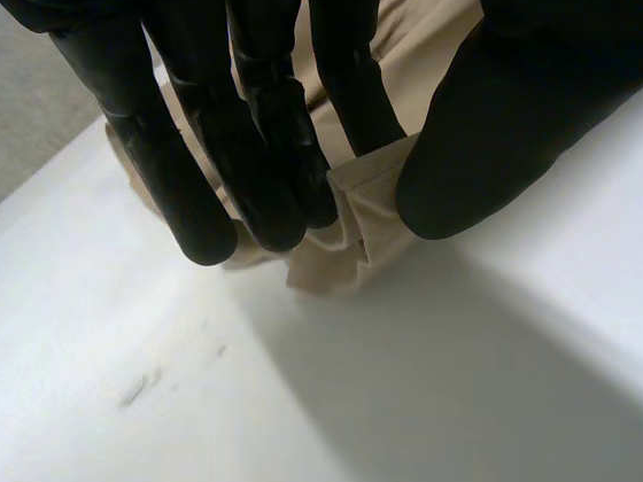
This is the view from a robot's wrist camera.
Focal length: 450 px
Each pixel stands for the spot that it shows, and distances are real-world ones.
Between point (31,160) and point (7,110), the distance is three inches.
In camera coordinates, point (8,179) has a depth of twenty-six inches.
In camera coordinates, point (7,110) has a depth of twenty-four inches.
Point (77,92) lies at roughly twenty-six inches from the camera.
